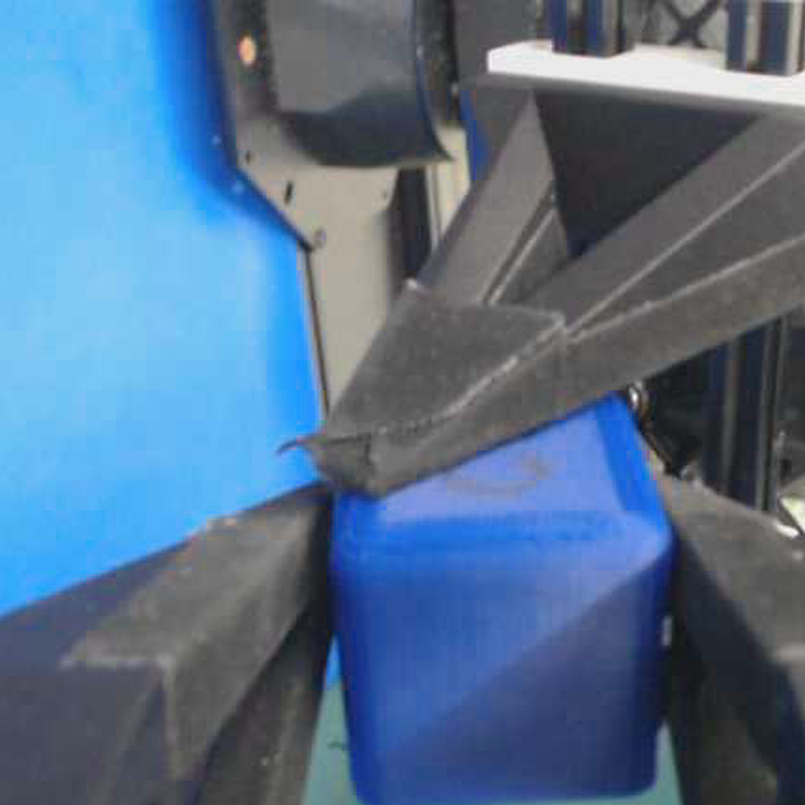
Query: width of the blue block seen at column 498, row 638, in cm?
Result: From the image, the width of the blue block seen at column 498, row 638 is estimated at 3.5 cm.
